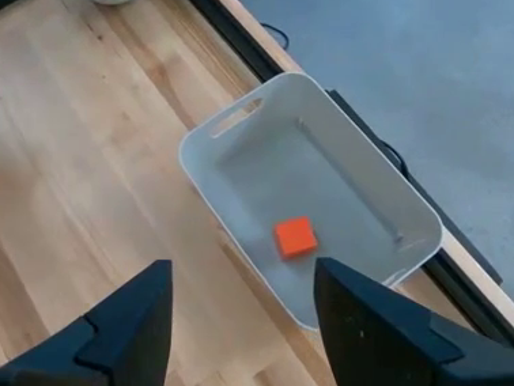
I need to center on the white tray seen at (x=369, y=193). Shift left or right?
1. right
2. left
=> 1. right
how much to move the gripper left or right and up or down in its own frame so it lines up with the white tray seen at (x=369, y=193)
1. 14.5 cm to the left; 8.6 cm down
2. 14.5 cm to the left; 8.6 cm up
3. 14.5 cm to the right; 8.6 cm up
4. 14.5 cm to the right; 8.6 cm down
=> 4. 14.5 cm to the right; 8.6 cm down
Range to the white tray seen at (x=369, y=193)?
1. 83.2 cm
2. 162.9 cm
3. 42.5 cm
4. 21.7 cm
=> 3. 42.5 cm
